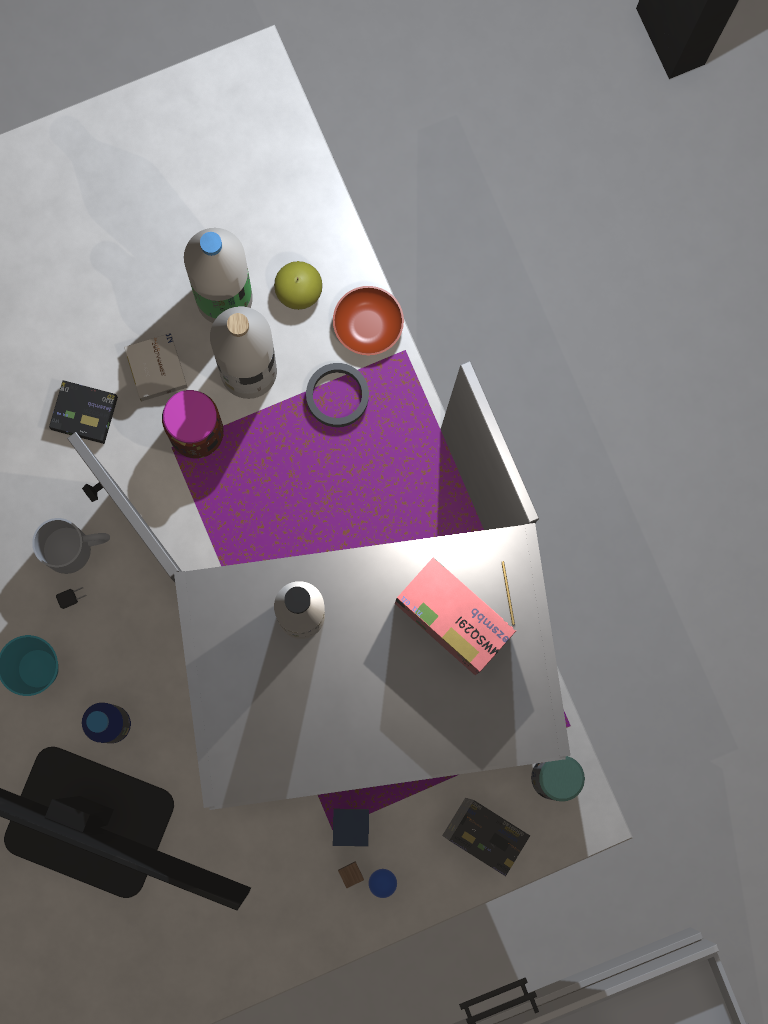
In this image, the depth of the mug seen at (x=64, y=545) is roughly 9.2 ft.
The jar seen at (x=193, y=424) lies at roughly 8.9 ft from the camera.
In camera coordinates, the bottle seen at (x=299, y=609) has a depth of 6.9 ft.
From the viewpoint of this photo, the point at (x=13, y=646) is 8.9 ft away.
Along the camera's viewing axis, the point at (x=84, y=869) is 9.0 ft out.
